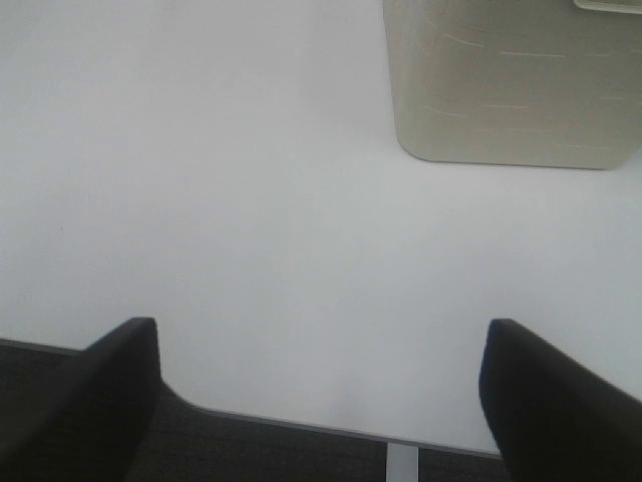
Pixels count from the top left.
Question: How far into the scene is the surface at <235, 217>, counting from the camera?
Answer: Roughly 413 mm.

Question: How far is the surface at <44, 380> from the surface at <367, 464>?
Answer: The distance is about 279 mm.

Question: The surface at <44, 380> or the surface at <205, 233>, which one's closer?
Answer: The surface at <44, 380> is nearer the lens.

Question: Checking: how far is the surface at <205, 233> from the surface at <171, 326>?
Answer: My estimate is 80 mm.

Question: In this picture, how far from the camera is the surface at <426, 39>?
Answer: The surface at <426, 39> sits about 342 mm away.

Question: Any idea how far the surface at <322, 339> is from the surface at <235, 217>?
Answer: Around 126 mm.

